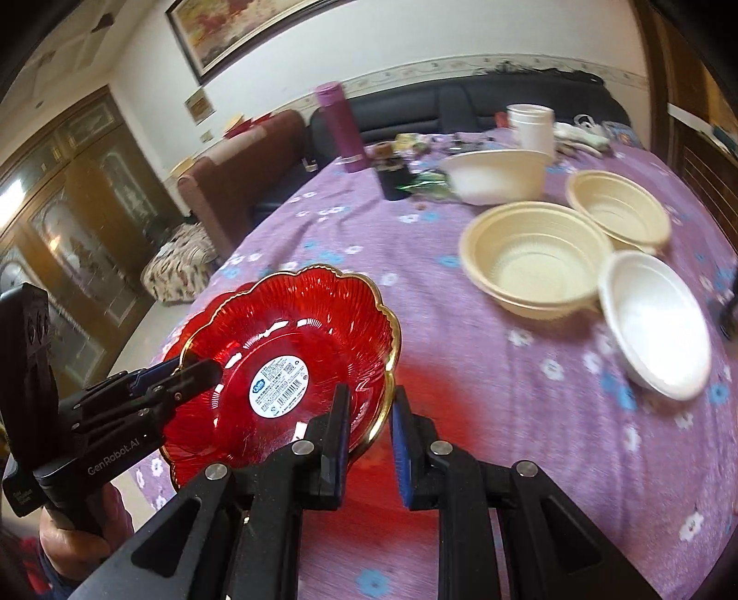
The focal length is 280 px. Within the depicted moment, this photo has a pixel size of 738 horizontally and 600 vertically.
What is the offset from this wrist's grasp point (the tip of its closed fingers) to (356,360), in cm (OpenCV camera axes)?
(-0.6, -1.3, 2.7)

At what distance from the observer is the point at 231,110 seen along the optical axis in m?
1.631

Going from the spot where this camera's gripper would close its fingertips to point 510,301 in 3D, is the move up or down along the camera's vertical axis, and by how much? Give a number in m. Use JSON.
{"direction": "up", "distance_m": 0.049}

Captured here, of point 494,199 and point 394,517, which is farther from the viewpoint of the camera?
point 494,199

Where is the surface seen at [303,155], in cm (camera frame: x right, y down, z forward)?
(-38.9, -105.1, 157.9)

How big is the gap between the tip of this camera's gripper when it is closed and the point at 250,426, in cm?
8.6

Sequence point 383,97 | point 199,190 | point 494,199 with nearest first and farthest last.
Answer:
point 494,199 < point 199,190 < point 383,97

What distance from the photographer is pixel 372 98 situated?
1260 millimetres

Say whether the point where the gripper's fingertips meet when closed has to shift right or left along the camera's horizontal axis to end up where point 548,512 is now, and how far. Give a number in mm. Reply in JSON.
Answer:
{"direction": "right", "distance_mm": 47}

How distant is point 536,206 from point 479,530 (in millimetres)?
298

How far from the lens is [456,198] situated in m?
0.371

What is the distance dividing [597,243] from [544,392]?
14.6 centimetres

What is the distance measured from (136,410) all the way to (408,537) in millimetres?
179

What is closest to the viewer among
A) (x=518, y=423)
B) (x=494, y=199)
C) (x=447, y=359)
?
(x=518, y=423)

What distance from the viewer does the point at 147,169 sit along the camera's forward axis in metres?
2.172

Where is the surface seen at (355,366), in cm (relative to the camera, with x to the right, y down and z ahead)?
(-0.5, 2.6, 15.6)

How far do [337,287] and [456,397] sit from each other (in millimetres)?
119

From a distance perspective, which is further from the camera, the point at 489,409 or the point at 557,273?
the point at 557,273

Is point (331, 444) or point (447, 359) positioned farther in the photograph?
point (447, 359)

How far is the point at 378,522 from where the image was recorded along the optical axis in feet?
0.510

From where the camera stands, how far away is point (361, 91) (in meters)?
1.349

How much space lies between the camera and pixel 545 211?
23.5cm

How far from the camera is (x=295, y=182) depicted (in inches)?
56.14

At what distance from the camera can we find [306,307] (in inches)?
7.59

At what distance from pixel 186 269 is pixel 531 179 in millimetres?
2010

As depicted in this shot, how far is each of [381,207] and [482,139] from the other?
21.8cm

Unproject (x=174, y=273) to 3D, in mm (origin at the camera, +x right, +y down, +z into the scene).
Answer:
(-1461, -352, 1805)
